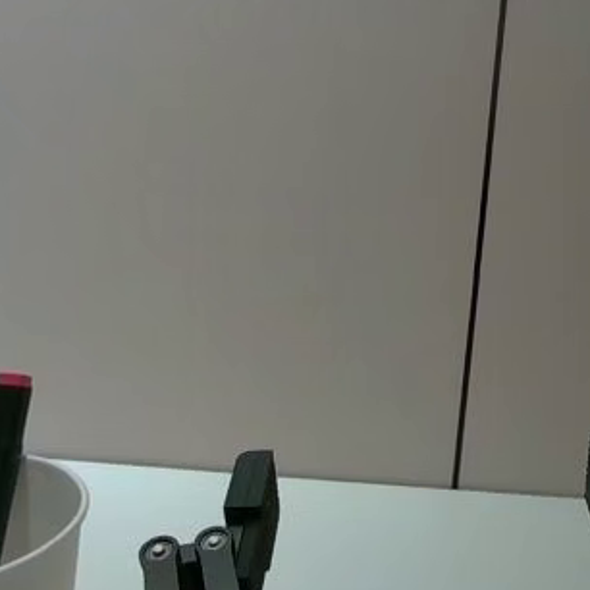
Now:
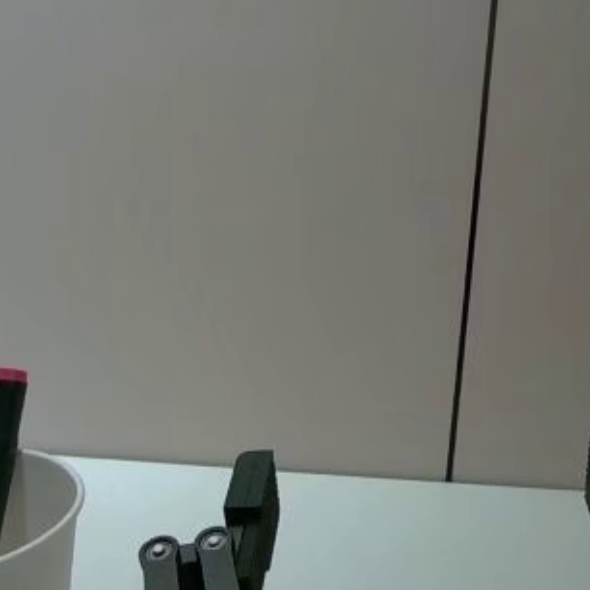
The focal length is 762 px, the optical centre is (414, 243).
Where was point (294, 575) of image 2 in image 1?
[297, 579]
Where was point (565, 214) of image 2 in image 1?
[573, 220]
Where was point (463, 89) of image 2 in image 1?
[470, 94]
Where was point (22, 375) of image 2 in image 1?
[27, 379]
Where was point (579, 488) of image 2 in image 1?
[581, 493]
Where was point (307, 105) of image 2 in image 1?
[313, 109]
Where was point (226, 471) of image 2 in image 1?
[228, 474]
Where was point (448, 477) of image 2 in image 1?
[454, 483]
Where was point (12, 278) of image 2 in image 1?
[17, 281]
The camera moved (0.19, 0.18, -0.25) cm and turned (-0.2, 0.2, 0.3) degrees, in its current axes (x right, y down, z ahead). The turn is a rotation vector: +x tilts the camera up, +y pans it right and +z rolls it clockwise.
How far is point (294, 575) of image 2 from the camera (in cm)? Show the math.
Match in image 1: (297, 579)
Lens distortion: small
Without the rotation = (297, 579) rotated by (0.2, -0.2, -0.3) degrees = (296, 577)
Parallax in x = 296 - 294 = 2 px, too small to triangulate
Estimated depth ≈ 42.1 cm
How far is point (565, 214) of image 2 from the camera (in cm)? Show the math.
Match in image 1: (573, 220)
Lens distortion: small
Without the rotation = (573, 220) rotated by (0.2, -0.2, -0.3) degrees = (570, 217)
Parallax in x = 570 - 565 = 5 px, too small to triangulate
Estimated depth ≈ 48.6 cm
